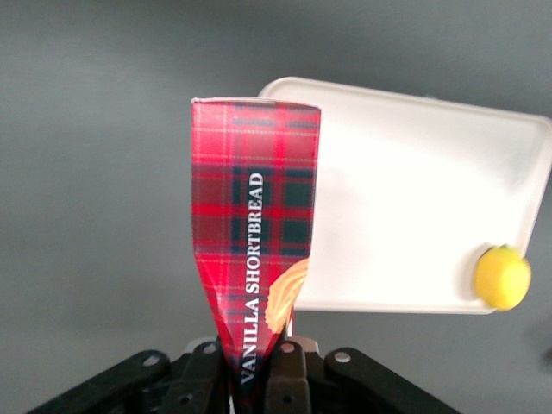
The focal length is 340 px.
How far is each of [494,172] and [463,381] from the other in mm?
316

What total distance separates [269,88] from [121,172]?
7.17 inches

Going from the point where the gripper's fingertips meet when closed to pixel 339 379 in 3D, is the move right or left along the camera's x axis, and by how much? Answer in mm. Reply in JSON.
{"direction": "right", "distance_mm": 31}

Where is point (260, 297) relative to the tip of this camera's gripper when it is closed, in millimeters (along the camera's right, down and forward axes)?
(6, -25, -58)

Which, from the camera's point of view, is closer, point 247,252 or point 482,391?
point 247,252

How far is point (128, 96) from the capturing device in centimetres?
34.0

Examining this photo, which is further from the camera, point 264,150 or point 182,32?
point 182,32

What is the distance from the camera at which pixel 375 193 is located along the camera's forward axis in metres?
0.405

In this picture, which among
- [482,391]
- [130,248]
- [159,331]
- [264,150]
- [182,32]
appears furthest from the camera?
[482,391]

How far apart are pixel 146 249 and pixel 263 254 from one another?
315 mm

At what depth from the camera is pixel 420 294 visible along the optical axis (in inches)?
17.70

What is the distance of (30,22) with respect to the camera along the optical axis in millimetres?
313

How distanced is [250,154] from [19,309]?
0.415 m

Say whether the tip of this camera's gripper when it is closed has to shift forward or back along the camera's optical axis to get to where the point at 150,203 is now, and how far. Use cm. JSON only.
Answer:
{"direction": "forward", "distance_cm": 20.6}

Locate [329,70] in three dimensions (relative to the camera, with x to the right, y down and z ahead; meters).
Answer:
(0.055, -0.155, 0.365)

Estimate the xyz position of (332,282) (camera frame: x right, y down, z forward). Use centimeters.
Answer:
(6.9, 9.0, 42.5)

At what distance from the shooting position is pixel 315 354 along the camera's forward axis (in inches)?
4.75

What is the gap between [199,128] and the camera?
3.82 inches

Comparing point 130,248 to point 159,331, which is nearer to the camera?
point 130,248

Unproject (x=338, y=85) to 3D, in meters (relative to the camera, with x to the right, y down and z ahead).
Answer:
(0.065, -0.137, 0.364)

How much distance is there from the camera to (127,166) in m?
0.356

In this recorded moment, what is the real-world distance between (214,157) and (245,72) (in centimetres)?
28.7

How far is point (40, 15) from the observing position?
1.027 ft

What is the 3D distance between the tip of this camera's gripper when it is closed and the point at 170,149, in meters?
0.251

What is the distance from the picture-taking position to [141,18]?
1.071 feet

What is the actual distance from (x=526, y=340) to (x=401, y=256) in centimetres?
26.5

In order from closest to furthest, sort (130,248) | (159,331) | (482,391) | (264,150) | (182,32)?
(264,150) → (182,32) → (130,248) → (159,331) → (482,391)
